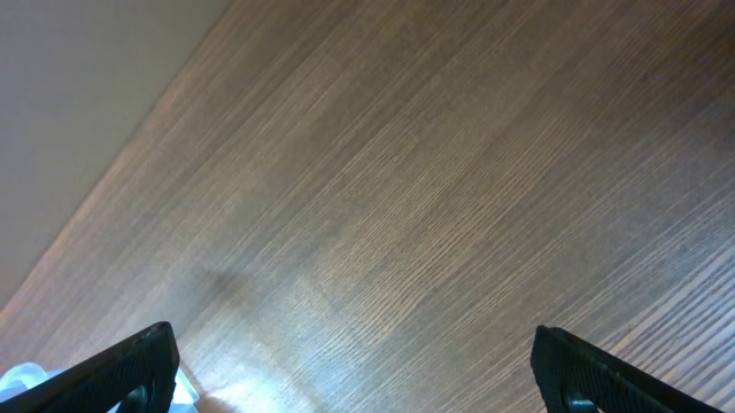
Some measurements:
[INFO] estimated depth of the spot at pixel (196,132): 17.3 in
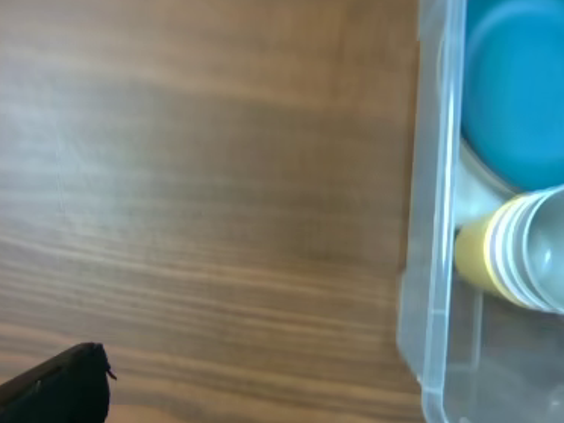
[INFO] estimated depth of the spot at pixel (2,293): 15.6 in
